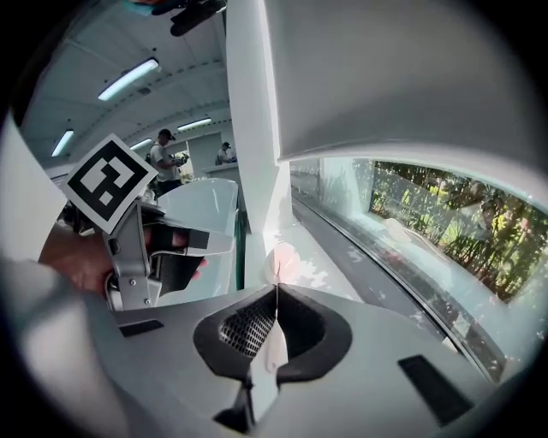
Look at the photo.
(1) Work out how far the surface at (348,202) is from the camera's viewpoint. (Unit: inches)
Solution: Maybe 24.9 inches.
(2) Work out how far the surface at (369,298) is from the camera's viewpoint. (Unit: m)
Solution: I'd say 0.219 meters.
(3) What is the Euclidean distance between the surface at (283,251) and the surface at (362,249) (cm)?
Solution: It comes to 23.1 centimeters.
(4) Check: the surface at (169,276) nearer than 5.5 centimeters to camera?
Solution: No.
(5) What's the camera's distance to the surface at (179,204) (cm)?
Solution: Its depth is about 84.7 centimeters.
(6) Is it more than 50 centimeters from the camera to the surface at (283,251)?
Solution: No.
